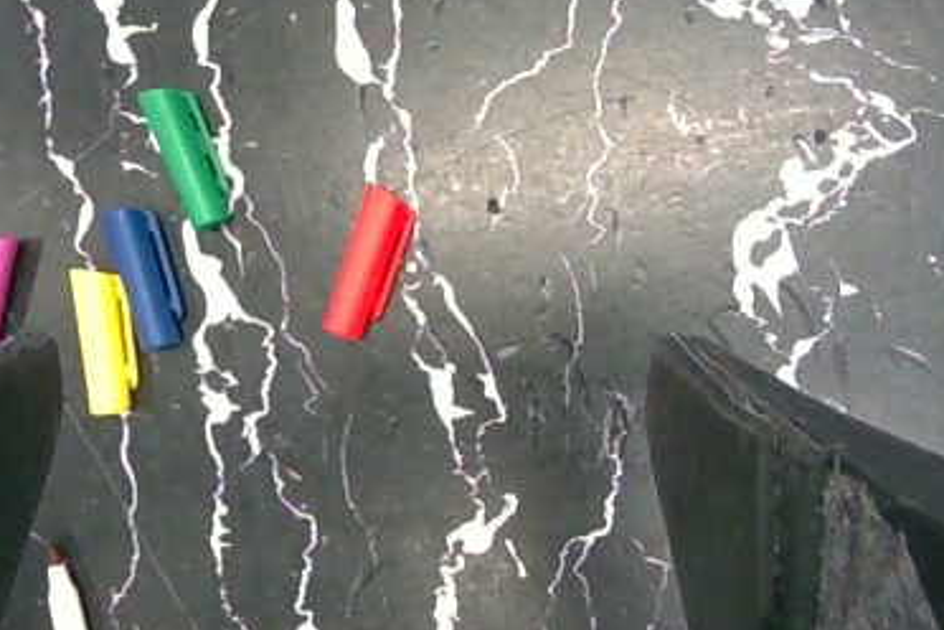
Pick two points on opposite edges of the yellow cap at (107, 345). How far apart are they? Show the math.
Actual span ≈ 4.0 cm
Opposite edges: (97, 272), (117, 412)
Span in pixels = sqrt((117 - 97)^2 + (412 - 272)^2) = 141 px
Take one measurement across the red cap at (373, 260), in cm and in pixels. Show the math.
Actual span ≈ 4.0 cm
Opposite edges: (349, 338), (394, 195)
Span in pixels = sqrt((394 - 349)^2 + (338 - 195)^2) = 150 px
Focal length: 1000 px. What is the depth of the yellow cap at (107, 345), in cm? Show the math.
Depth = focal length * actual span / span in pixels = 1000 * 4.0 / 141 = 28.4 cm
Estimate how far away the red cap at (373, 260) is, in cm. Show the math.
Depth = focal length * actual span / span in pixels = 1000 * 4.0 / 150 = 26.7 cm
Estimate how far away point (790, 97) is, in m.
0.26
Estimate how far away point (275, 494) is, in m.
0.28
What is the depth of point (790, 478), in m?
0.10
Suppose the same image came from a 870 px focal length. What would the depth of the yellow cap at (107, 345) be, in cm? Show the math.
Depth = focal length * actual span / span in pixels = 870 * 4.0 / 141 = 24.7 cm
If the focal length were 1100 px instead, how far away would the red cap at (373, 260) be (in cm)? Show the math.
Depth = focal length * actual span / span in pixels = 1100 * 4.0 / 150 = 29.3 cm
